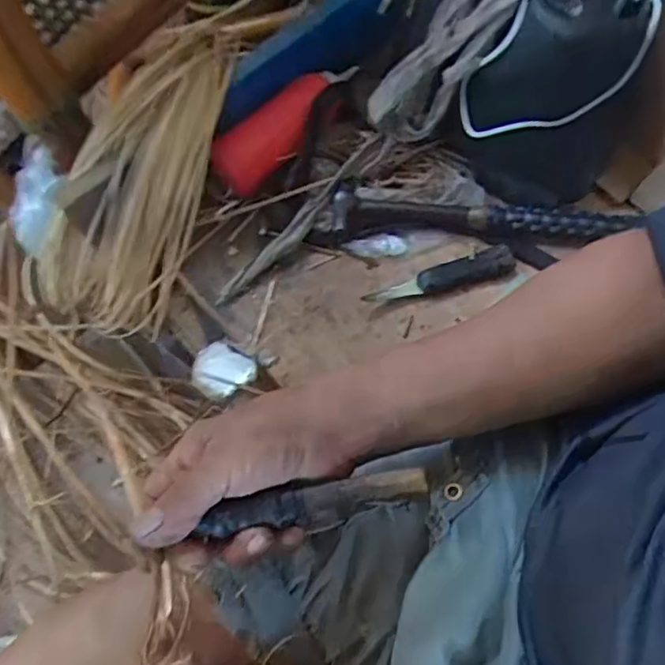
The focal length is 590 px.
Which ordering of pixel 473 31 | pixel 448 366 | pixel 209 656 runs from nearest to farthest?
pixel 448 366, pixel 209 656, pixel 473 31

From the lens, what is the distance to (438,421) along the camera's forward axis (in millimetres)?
321

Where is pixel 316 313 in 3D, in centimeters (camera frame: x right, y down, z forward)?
(-1.5, -1.7, 53.4)

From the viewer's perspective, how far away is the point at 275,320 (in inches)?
20.91

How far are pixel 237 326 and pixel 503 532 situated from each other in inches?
11.38

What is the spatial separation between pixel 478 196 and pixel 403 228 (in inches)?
2.94

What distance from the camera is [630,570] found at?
234mm

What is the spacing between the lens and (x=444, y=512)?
1.129 feet

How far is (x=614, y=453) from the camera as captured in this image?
0.300 m

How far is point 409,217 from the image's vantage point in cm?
55.1

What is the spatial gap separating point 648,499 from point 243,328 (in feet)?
1.175

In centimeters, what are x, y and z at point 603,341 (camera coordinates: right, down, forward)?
(14.2, 0.5, 30.8)

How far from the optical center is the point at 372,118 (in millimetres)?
524

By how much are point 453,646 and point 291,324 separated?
0.963ft

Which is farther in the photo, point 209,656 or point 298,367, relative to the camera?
point 298,367

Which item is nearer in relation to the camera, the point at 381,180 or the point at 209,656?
the point at 209,656

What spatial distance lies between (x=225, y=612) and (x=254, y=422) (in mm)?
149

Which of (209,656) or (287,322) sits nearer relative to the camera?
(209,656)

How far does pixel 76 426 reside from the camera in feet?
2.562

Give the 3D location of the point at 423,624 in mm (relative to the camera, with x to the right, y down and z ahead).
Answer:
(51, 164, 331)

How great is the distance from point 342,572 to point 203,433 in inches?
5.19

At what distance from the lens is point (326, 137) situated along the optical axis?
0.557 metres

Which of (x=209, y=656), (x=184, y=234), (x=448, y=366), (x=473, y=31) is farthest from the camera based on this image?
(x=184, y=234)
